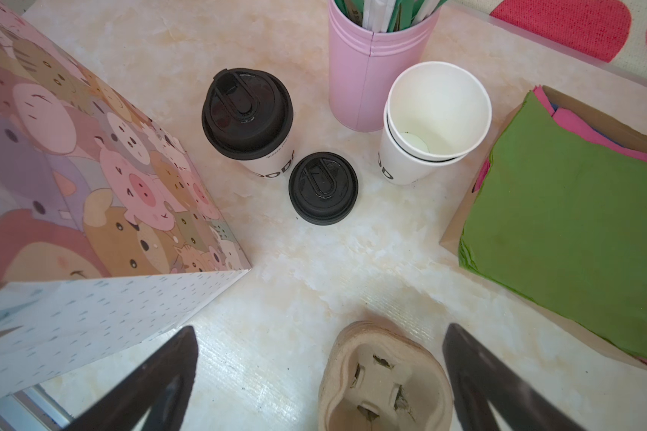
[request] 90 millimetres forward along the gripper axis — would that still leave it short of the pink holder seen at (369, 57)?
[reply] Yes.
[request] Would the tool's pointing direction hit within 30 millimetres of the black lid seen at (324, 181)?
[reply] No.
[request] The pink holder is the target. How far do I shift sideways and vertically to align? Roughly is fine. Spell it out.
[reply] Forty-eight millimetres to the right; eighty-seven millimetres up.
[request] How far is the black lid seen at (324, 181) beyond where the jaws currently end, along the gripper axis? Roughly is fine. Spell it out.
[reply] Two hundred twenty-six millimetres.
